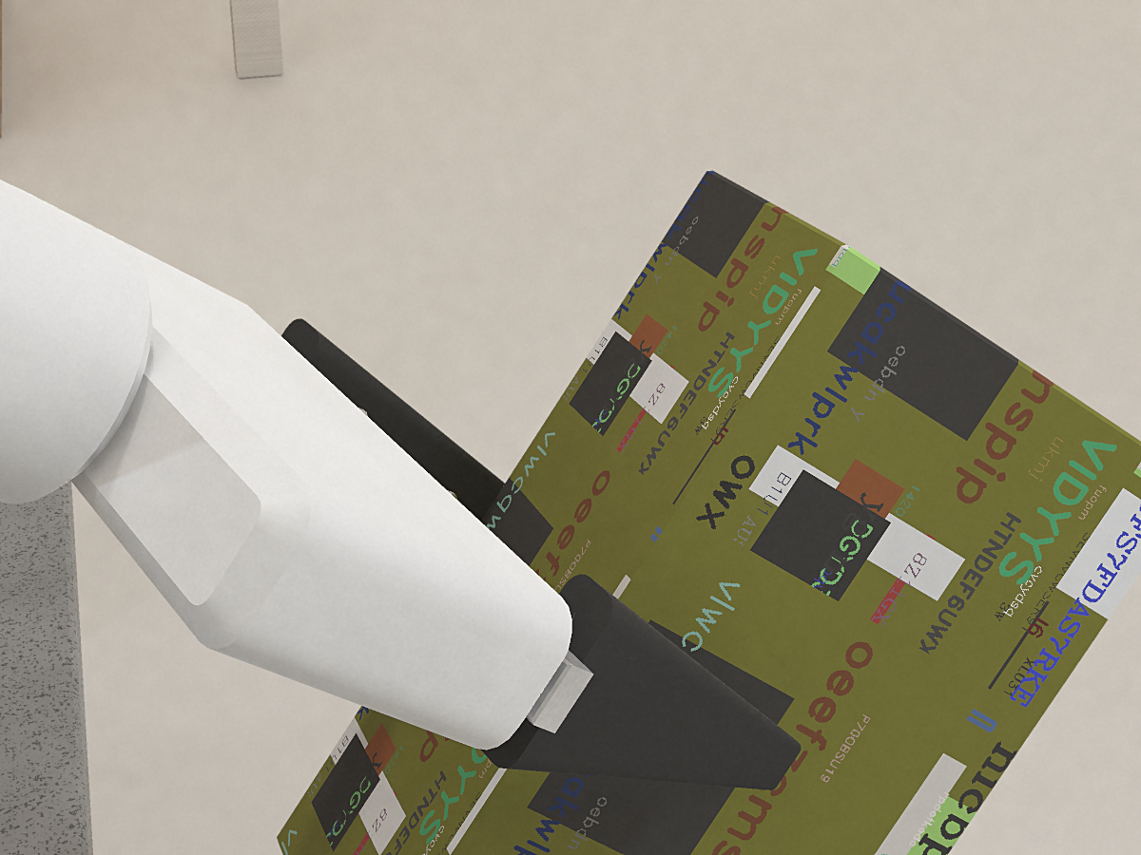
Along the camera's viewing axis, the surface at (810, 59) is 342.1 cm out.
The Euclidean distance from the surface at (810, 59) to the surface at (158, 556) measures 318.1 cm.
The camera's distance to the surface at (25, 479) comes out to 33.8 cm.
